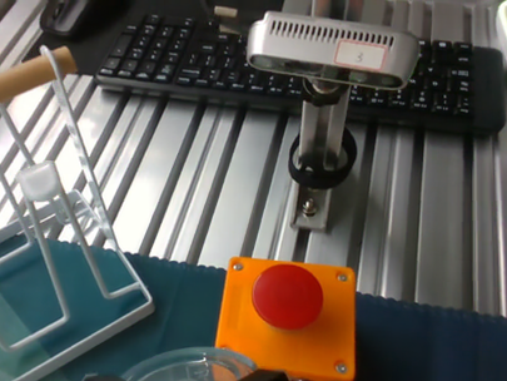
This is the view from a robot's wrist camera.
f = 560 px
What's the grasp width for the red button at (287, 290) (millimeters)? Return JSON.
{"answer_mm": 38}
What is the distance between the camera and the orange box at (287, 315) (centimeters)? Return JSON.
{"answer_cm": 31.0}
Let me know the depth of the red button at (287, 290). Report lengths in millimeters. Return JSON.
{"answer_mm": 318}
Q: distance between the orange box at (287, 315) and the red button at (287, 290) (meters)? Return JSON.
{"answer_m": 0.015}
